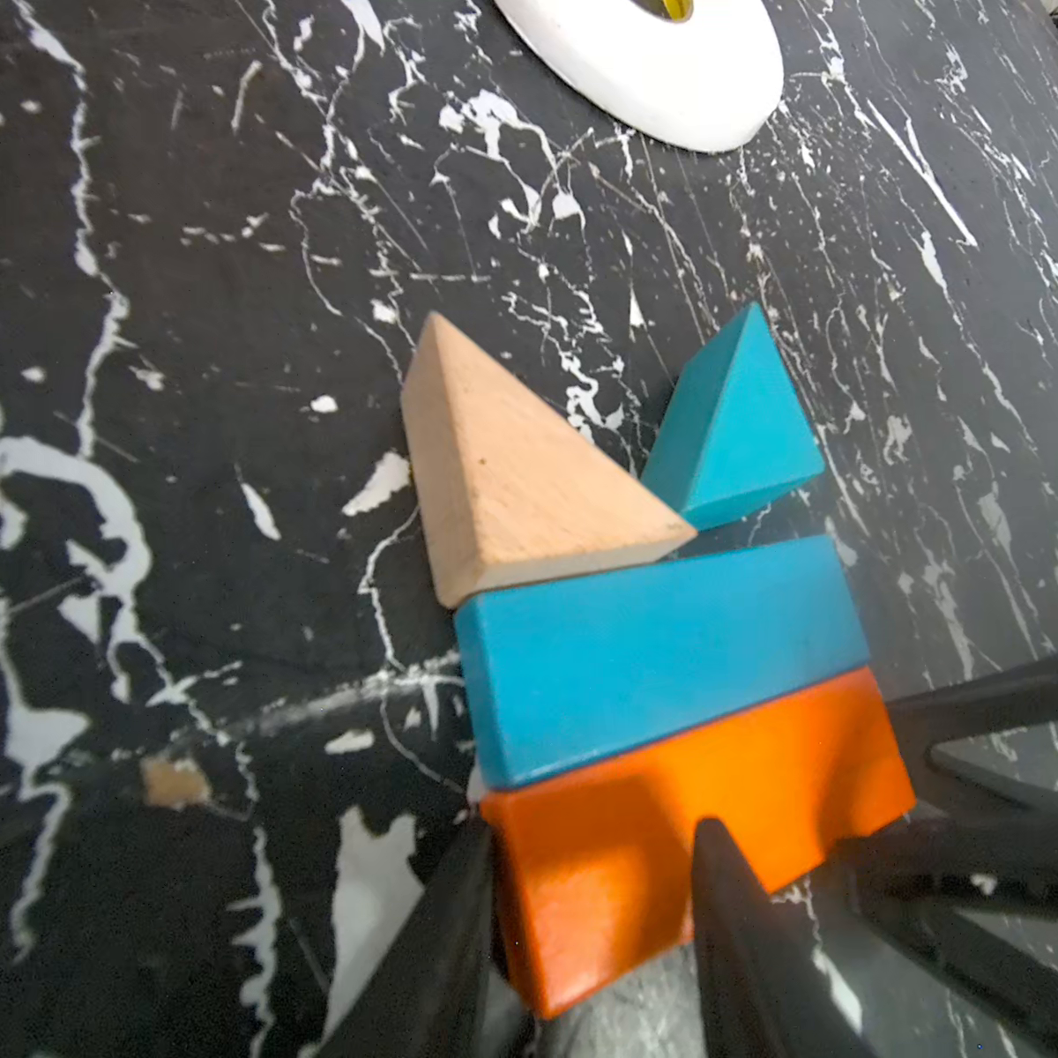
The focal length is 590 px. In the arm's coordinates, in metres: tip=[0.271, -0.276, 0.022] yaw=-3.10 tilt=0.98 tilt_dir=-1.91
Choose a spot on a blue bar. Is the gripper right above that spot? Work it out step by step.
Blue bar: at (650, 659)
Where the gripper would land: (599, 849)
Gap right in the picture ≈ 0.009 m
Gap up in the picture ≈ 0.029 m
Picture right, in the arm's axes = (cos(yaw), sin(yaw)) = (cos(-3.10), sin(-3.10)) = (-0.999, -0.042)
Picture up, in the arm's axes = (-sin(yaw), cos(yaw)) = (0.042, -0.999)
Move = gap right · picture right + gap up · picture up = 0.009 · (-0.999, -0.042) + 0.029 · (0.042, -0.999) = (-0.008, -0.029) m
Target = tip + move = (0.271, -0.276) + (-0.008, -0.029) = (0.263, -0.305) m
Distance to move = √((-0.008)² + (-0.029)²) = 0.030 m
Lined up (within 0.02 m)? 0.030 ≥ 0.02, so no
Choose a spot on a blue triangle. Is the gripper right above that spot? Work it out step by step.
Blue triangle: at (733, 429)
Where the gripper would land: (599, 849)
Gap right in the picture ≈ 0.020 m
Gap up in the picture ≈ 0.069 m
Picture right, in the arm's axes = (cos(yaw), sin(yaw)) = (cos(-3.10), sin(-3.10)) = (-0.999, -0.042)
Picture up, in the arm's axes = (-sin(yaw), cos(yaw)) = (0.042, -0.999)
Move = gap right · picture right + gap up · picture up = 0.020 · (-0.999, -0.042) + 0.069 · (0.042, -0.999) = (-0.017, -0.070) m
Target = tip + move = (0.271, -0.276) + (-0.017, -0.070) = (0.254, -0.346) m
Distance to move = √((-0.017)² + (-0.070)²) = 0.072 m
Lined up (within 0.02 m)? 0.072 ≥ 0.02, so no
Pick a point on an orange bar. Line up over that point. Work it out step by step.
Orange bar: at (778, 760)
Where the gripper would land: (599, 849)
Gap right in the picture ≈ 0.036 m
Gap up in the picture ≈ 0.014 m
Picture right, in the arm's axes = (cos(yaw), sin(yaw)) = (cos(-3.10), sin(-3.10)) = (-0.999, -0.042)
Picture up, in the arm's axes = (-sin(yaw), cos(yaw)) = (0.042, -0.999)
Move = gap right · picture right + gap up · picture up = 0.036 · (-0.999, -0.042) + 0.014 · (0.042, -0.999) = (-0.035, -0.015) m
Target = tip + move = (0.271, -0.276) + (-0.035, -0.015) = (0.236, -0.291) m
Distance to move = √((-0.035)² + (-0.015)²) = 0.038 m
Lined up to begin with (within 0.02 m)? 0.038 ≥ 0.02, so no
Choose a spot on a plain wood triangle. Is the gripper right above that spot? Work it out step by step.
Plain wood triangle: at (504, 469)
Where the gripper would land: (599, 849)
Gap right in the picture ≈ -0.025 m
Gap up in the picture ≈ 0.051 m
Picture right, in the arm's axes = (cos(yaw), sin(yaw)) = (cos(-3.10), sin(-3.10)) = (-0.999, -0.042)
Picture up, in the arm's axes = (-sin(yaw), cos(yaw)) = (0.042, -0.999)
Move = gap right · picture right + gap up · picture up = -0.025 · (-0.999, -0.042) + 0.051 · (0.042, -0.999) = (0.027, -0.050) m
Target = tip + move = (0.271, -0.276) + (0.027, -0.050) = (0.298, -0.326) m
Distance to move = √(0.027² + (-0.050)²) = 0.057 m
Lined up (within 0.02 m)? 0.057 ≥ 0.02, so no
